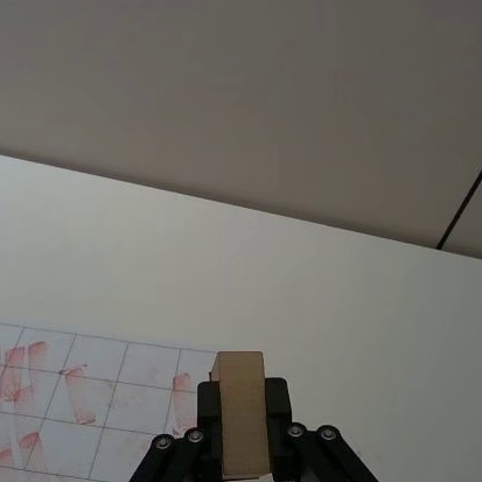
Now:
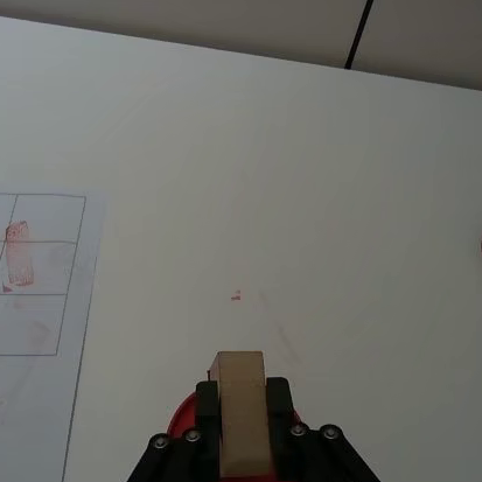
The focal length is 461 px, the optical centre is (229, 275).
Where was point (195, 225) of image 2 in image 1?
[322, 387]
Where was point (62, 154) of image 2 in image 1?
[214, 315]
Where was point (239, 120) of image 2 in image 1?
[354, 294]
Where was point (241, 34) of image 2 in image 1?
[354, 219]
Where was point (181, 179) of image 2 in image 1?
[309, 344]
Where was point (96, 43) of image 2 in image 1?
[237, 219]
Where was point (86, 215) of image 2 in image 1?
hidden
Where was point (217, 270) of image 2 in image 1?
[342, 430]
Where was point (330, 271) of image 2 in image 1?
[436, 439]
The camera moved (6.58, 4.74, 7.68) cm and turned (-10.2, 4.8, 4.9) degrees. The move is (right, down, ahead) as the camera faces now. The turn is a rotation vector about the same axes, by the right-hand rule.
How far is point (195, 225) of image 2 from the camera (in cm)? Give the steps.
In image 1: (322, 387)
Lens distortion: small
Without the rotation = (322, 387) rotated by (10.2, -4.8, -4.9) degrees = (286, 296)
Disparity in x = 286 - 195 = 91 px
Pixels from centre = 286 - 229 = 57 px
Depth = (focal length * move right - pixels from centre * move ahead) / disparity = (461 * 6.58 - 57 * 7.68) / 91 = (3033.38 - 437.76) / 91 = 2595.62 / 91 = 28.5 cm
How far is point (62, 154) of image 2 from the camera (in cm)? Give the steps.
In image 1: (214, 315)
Lens distortion: small
Without the rotation = (214, 315) rotated by (10.2, -4.8, -4.9) degrees = (175, 236)
Disparity in x = 175 - 62 = 113 px
Pixels from centre = 175 - 229 = -54 px
Depth = (focal length * move right - pixels from centre * move ahead) / disparity = (461 * 6.58 - (-54) * 7.68) / 113 = (3033.38 - (-414.72)) / 113 = 3448.1 / 113 = 30.5 cm
